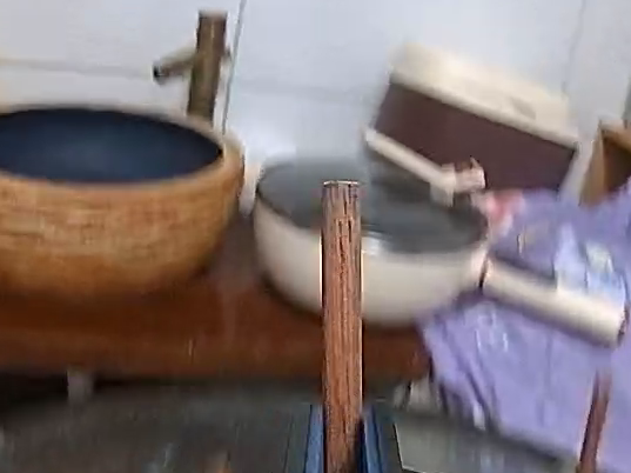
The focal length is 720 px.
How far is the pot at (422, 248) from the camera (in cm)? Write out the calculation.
Real size ≈ 43.6 cm
Edges: (252, 215), (620, 301)
Apparent size = √((620 - 252)² + (301 - 215)²) = 378 px
Depth = focal length × real size / apparent size = 720 × 43.6 / 378 = 83.0 cm
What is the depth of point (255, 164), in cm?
114.7
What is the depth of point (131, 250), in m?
0.714
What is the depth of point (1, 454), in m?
0.520
